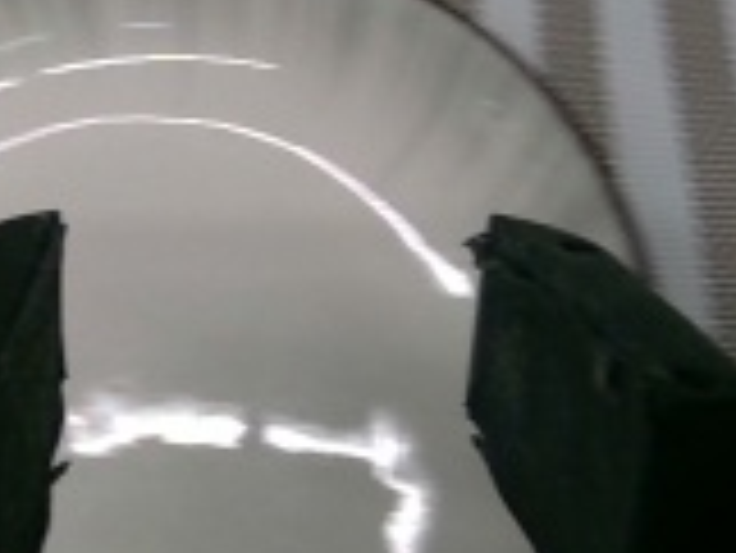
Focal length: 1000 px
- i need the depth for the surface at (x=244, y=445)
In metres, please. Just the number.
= 0.164
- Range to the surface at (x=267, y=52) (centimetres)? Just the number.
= 18.8
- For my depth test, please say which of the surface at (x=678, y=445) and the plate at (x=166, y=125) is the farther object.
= plate at (x=166, y=125)
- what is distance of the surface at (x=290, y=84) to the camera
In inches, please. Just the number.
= 7.4
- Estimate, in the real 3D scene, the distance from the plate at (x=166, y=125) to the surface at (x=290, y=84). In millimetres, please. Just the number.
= 27
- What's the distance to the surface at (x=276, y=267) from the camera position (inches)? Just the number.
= 7.1
